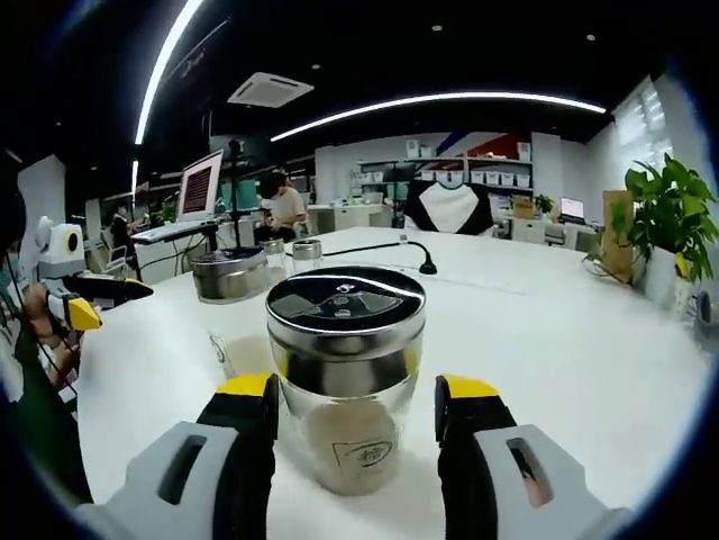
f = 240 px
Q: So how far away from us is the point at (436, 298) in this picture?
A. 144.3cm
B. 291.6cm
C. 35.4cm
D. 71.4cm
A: C
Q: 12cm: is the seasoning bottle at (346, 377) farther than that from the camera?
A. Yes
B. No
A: B
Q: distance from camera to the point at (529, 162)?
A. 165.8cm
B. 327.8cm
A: B
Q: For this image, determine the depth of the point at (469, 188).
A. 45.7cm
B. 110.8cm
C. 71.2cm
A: B
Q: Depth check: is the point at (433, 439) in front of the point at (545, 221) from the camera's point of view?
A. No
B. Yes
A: B
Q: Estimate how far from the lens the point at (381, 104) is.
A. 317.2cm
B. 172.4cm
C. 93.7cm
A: A
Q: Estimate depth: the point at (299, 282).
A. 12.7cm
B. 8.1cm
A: B
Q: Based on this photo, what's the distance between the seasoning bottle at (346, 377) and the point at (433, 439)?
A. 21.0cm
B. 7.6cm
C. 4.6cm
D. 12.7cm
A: D
